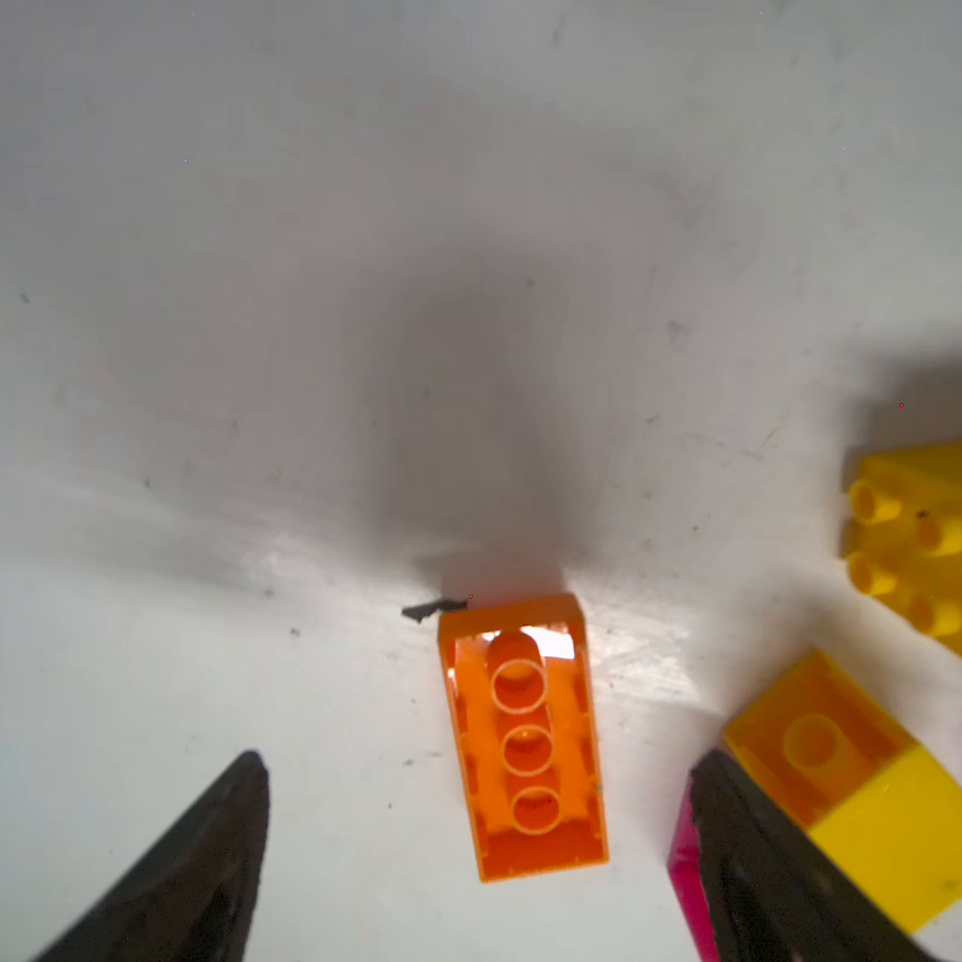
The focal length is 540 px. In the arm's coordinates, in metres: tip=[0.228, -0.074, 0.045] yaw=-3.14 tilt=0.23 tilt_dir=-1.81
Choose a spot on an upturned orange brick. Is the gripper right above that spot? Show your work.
Upturned orange brick: at (523, 742)
Spot straight below the gripper: (465, 686)
Gap right in the picture ~ 0.014 m
Gap up in the picture ~ -0.016 m
Picture right, in the arm's axes = (cos(yaw), sin(yaw)) = (cos(-3.14), sin(-3.14)) = (-1.000, -0.002)
Picture up, in the arm's axes = (-sin(yaw), cos(yaw)) = (0.002, -1.000)
Move = gap right * picture right + gap up * picture up = 0.014 * (-1.000, -0.002) + (-0.016) * (0.002, -1.000) = (-0.014, 0.016) m
Goal = tip + move = (0.228, -0.074) + (-0.014, 0.016) = (0.214, -0.058) m
Length of the move = sqrt((-0.014)**2 + 0.016**2) = 0.021 m
Lined up (within 0.02 m)? 0.021 >= 0.02, so no
